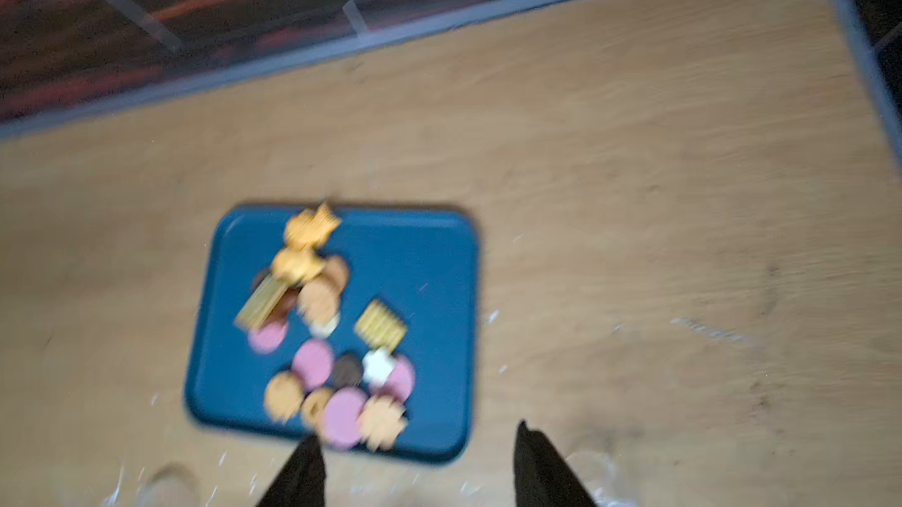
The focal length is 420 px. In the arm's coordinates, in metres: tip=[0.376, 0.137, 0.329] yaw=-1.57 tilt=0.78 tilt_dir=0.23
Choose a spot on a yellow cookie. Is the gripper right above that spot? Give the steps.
Yellow cookie: pixel (298, 265)
Where the gripper would land: (490, 378)
Error right in the picture ~ -0.194 m
Error up in the picture ~ 0.101 m
Picture right, in the arm's axes = (cos(yaw), sin(yaw)) = (cos(-1.57), sin(-1.57)) = (0.001, -1.000)
Picture up, in the arm's axes = (-sin(yaw), cos(yaw)) = (1.000, 0.001)
Move = error right * picture right + error up * picture up = -0.194 * (0.001, -1.000) + 0.101 * (1.000, 0.001) = (0.101, 0.194) m
Goal = tip + move = (0.376, 0.137) + (0.101, 0.194) = (0.477, 0.331) m
Length of the move = sqrt(0.101**2 + 0.194**2) = 0.219 m
Lined up (within 0.02 m)? 0.219 >= 0.02, so no
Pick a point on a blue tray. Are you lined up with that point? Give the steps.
Blue tray: pixel (411, 252)
Where the gripper would land: (490, 378)
Error right in the picture ~ -0.076 m
Error up in the picture ~ 0.113 m
Picture right, in the arm's axes = (cos(yaw), sin(yaw)) = (cos(-1.57), sin(-1.57)) = (0.001, -1.000)
Picture up, in the arm's axes = (-sin(yaw), cos(yaw)) = (1.000, 0.001)
Move = error right * picture right + error up * picture up = -0.076 * (0.001, -1.000) + 0.113 * (1.000, 0.001) = (0.113, 0.076) m
Goal = tip + move = (0.376, 0.137) + (0.113, 0.076) = (0.489, 0.213) m
Length of the move = sqrt(0.113**2 + 0.076**2) = 0.136 m
Lined up (within 0.02 m)? 0.136 >= 0.02, so no
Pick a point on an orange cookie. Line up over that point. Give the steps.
Orange cookie: pixel (286, 393)
Where the gripper would land: (490, 378)
Error right in the picture ~ -0.201 m
Error up in the picture ~ -0.018 m
Picture right, in the arm's axes = (cos(yaw), sin(yaw)) = (cos(-1.57), sin(-1.57)) = (0.001, -1.000)
Picture up, in the arm's axes = (-sin(yaw), cos(yaw)) = (1.000, 0.001)
Move = error right * picture right + error up * picture up = -0.201 * (0.001, -1.000) + (-0.018) * (1.000, 0.001) = (-0.018, 0.201) m
Goal = tip + move = (0.376, 0.137) + (-0.018, 0.201) = (0.358, 0.338) m
Length of the move = sqrt((-0.018)**2 + 0.201**2) = 0.202 m
Lined up before moving (within 0.02 m)? 0.202 >= 0.02, so no
